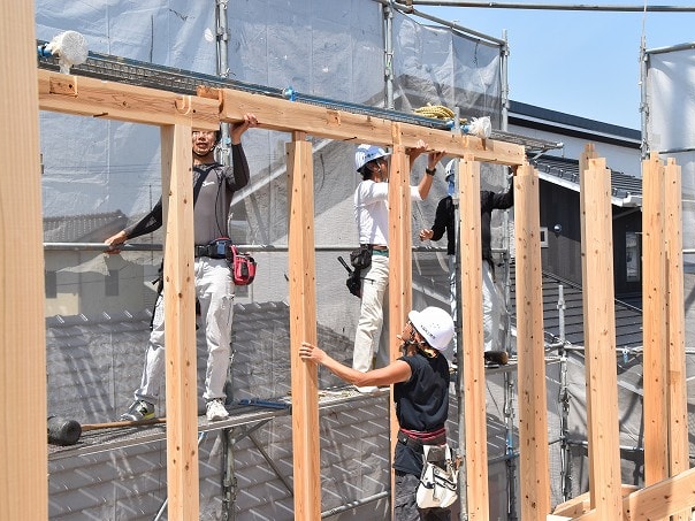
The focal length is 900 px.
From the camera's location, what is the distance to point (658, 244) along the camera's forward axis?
643cm

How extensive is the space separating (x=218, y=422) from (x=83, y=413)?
850 mm

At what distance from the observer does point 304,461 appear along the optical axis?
15.2 ft

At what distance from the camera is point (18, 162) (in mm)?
1101

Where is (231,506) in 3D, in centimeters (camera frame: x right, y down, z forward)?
(-76, 163, 593)

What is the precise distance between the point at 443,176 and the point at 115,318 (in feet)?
13.2

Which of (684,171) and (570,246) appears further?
(570,246)

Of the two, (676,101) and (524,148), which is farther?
(676,101)

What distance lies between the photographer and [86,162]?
5402 millimetres

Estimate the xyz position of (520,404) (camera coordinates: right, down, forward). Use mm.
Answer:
(1160, 963, 6019)

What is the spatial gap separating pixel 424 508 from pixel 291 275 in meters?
1.62

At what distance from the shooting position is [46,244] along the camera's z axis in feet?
16.6

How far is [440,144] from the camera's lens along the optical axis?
5.61m

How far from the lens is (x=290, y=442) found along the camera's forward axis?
22.5ft

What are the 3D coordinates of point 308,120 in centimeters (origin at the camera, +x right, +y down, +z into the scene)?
(-20, -73, 467)

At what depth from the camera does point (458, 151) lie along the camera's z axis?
5748mm

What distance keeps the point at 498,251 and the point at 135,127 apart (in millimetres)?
4469

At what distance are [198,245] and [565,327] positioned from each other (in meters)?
7.95

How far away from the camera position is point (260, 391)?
6573 mm

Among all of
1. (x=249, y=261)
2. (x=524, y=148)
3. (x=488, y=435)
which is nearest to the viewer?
(x=249, y=261)

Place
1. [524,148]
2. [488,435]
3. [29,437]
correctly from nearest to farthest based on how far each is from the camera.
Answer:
[29,437] → [524,148] → [488,435]

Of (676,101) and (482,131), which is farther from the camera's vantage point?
(676,101)

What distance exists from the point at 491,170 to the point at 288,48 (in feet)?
10.9
